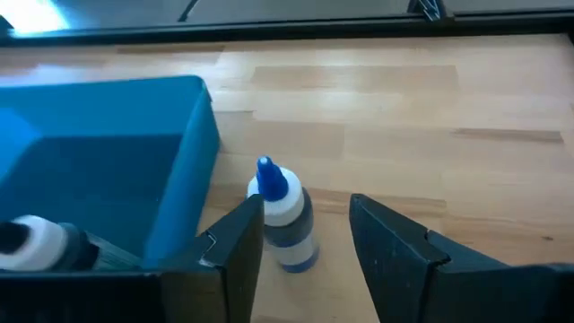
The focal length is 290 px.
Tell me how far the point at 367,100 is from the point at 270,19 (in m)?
0.184

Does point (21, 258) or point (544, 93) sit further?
point (544, 93)

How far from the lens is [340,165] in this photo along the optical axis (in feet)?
0.853

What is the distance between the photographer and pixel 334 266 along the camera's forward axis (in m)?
0.212

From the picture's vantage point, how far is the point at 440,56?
0.322 metres

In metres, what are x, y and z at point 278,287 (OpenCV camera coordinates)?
(-0.005, 0.090, 0.209)

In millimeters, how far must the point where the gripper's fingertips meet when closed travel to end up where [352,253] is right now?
123

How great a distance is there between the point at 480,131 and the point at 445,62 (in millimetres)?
99

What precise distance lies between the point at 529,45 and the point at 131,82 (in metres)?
0.410

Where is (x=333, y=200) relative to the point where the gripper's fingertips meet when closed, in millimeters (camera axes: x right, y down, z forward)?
(29, 14, 133)

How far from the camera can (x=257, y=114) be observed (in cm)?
31.0

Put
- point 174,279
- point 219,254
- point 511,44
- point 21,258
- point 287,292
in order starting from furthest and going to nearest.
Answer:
point 511,44
point 287,292
point 21,258
point 219,254
point 174,279

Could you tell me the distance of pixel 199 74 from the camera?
14.33 inches

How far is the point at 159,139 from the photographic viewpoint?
308mm

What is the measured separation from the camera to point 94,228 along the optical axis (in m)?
0.258

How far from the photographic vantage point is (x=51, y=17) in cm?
52.5

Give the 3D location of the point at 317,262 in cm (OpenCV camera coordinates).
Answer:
(2.3, 7.4, 21.5)

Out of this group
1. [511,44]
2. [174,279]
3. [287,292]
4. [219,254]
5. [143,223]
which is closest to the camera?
[174,279]

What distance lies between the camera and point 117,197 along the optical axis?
27.3 centimetres

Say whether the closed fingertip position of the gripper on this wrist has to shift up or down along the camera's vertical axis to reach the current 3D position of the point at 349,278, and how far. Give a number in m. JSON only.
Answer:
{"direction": "down", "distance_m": 0.064}

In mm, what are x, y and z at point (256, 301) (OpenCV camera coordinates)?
(-20, 99, 205)

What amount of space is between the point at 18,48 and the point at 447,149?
650 mm

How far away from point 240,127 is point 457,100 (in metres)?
0.217

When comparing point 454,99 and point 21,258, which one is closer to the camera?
point 21,258

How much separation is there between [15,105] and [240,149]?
24.4cm

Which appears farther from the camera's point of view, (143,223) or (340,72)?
(340,72)

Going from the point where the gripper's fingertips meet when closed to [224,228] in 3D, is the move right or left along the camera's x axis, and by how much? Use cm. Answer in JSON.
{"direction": "left", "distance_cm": 2.7}
